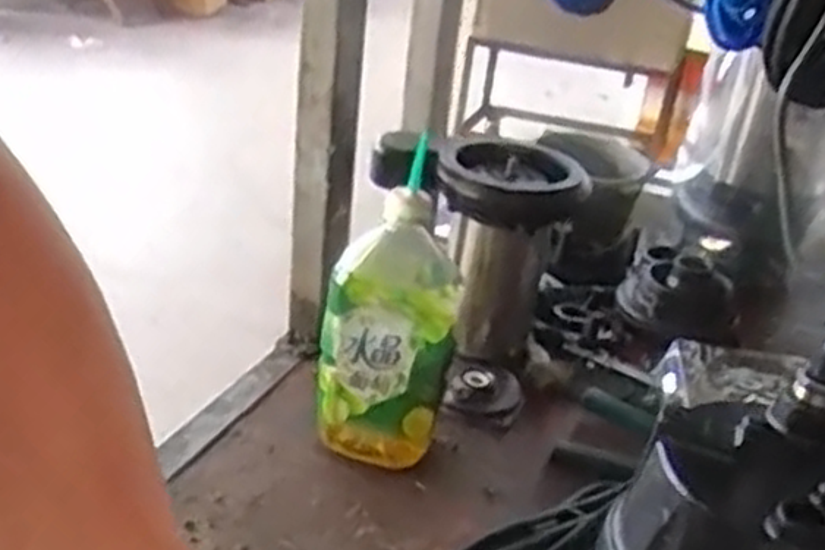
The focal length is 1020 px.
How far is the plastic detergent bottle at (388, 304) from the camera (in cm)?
78.8
